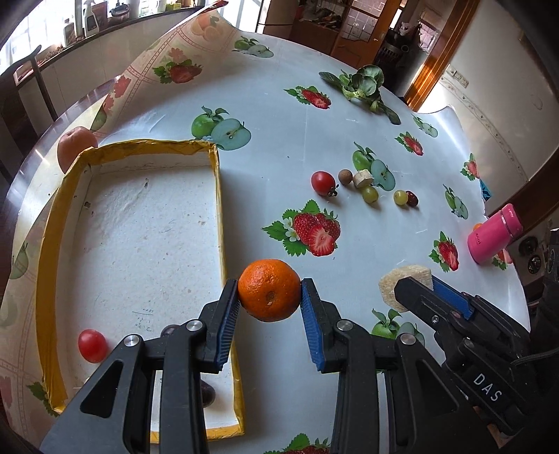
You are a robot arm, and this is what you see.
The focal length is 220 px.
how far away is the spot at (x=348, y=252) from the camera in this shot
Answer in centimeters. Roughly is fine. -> The spot at (x=348, y=252) sits about 25 centimeters away.
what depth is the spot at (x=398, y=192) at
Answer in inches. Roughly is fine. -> Roughly 12 inches.
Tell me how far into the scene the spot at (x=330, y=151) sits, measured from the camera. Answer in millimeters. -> The spot at (x=330, y=151) sits about 313 millimeters away.
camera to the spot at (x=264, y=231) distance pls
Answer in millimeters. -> I'd say 237 millimeters.
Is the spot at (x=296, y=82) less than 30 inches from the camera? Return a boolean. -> true
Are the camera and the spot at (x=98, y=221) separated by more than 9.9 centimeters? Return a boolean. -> true
